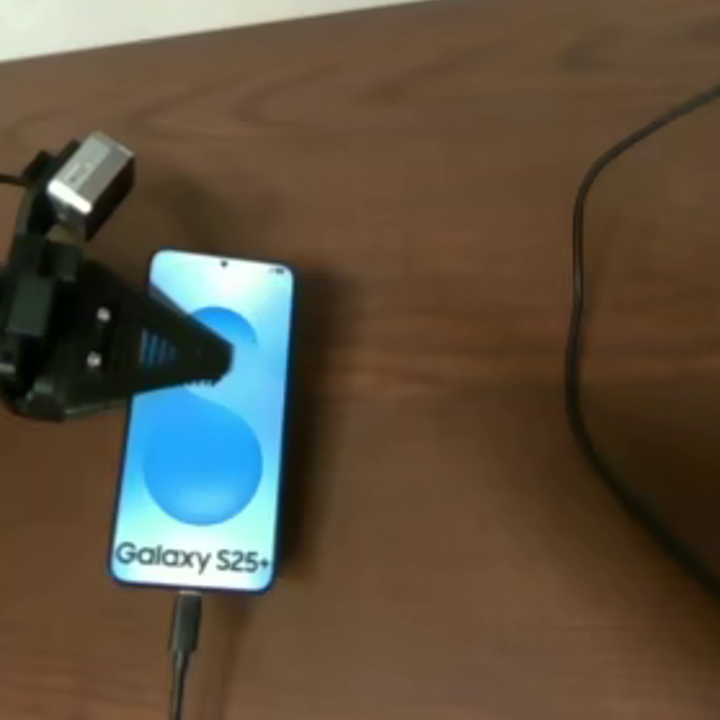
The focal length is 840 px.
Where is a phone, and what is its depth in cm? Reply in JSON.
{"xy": [197, 499], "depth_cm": 37.4}
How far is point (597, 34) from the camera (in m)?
0.60
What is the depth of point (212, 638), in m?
0.40
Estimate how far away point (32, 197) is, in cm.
39.4
